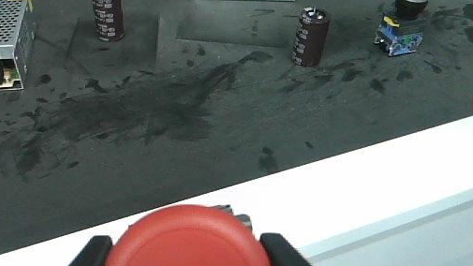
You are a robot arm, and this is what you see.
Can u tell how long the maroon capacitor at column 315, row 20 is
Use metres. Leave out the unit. 0.056
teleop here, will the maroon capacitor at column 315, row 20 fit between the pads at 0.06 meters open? Yes.
